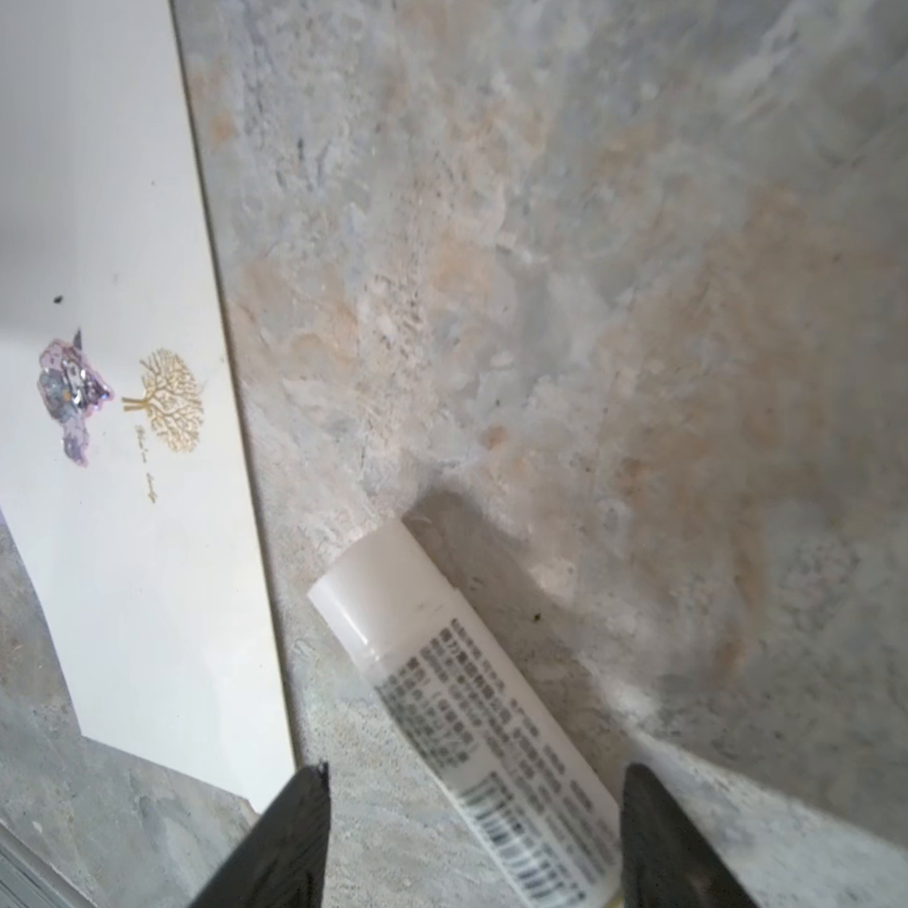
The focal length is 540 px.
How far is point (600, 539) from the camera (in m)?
0.100
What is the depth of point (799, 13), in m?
0.070
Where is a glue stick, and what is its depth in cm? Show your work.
Position in the image: (451, 688)
Endpoints: (428, 769), (534, 693)
Size in the image = √((534 - 428)² + (769 - 693)²) = 130 px
Real size ≈ 2.3 cm
Distance from the camera = focal length · real size / size in the image = 540 · 2.3 / 130 = 9.6 cm
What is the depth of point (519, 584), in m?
0.111
